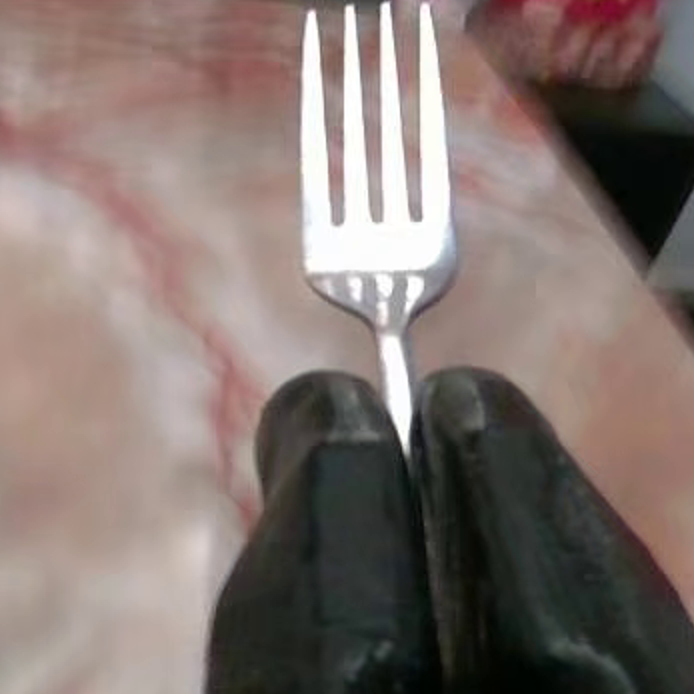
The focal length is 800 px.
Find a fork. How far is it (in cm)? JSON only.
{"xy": [385, 269], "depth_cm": 11.8}
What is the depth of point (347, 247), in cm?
12.0
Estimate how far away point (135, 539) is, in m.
0.223
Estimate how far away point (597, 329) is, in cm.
34.1
